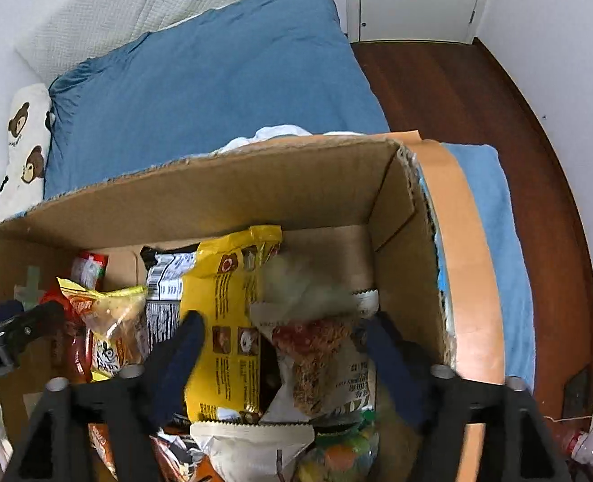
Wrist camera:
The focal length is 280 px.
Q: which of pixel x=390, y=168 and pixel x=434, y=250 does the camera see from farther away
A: pixel x=390, y=168
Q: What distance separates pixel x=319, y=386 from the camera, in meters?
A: 0.138 metres, roughly.
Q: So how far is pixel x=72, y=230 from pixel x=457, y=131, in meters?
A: Around 1.413 metres, point to point.
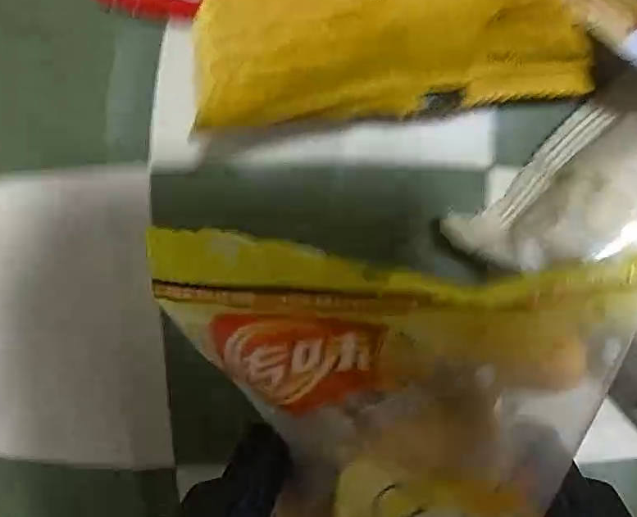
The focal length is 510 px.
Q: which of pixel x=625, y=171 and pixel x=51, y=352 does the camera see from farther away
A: pixel x=51, y=352
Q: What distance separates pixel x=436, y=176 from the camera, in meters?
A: 0.107 metres, roughly.
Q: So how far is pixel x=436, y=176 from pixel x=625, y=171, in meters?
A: Around 0.041 metres, point to point.
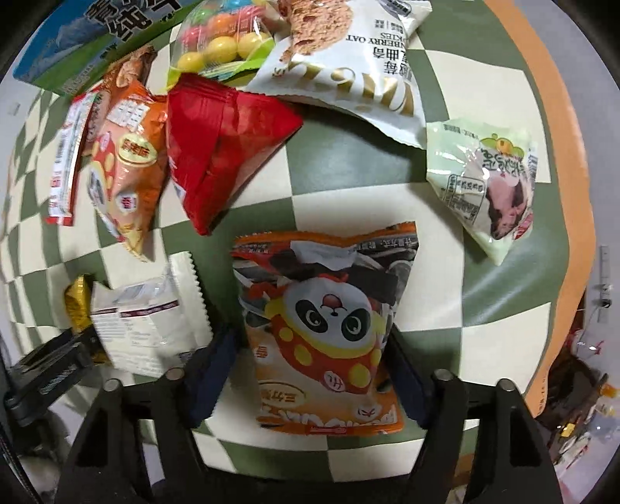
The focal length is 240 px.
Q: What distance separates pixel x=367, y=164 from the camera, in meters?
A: 0.085 metres, roughly.
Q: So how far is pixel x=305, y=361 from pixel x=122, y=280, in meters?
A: Around 0.118 metres, point to point.
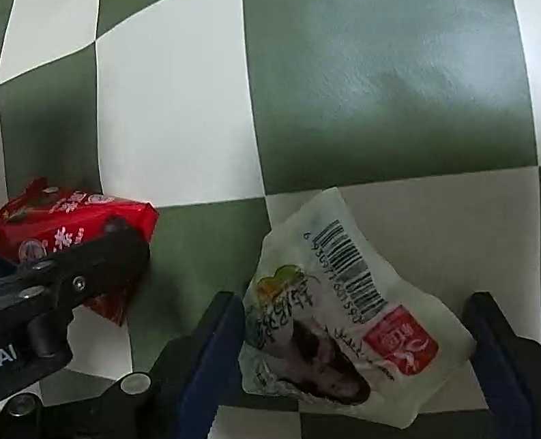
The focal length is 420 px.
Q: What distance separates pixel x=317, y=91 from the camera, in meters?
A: 0.117 metres, roughly.
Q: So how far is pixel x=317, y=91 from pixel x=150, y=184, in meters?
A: Around 0.067 metres, point to point.
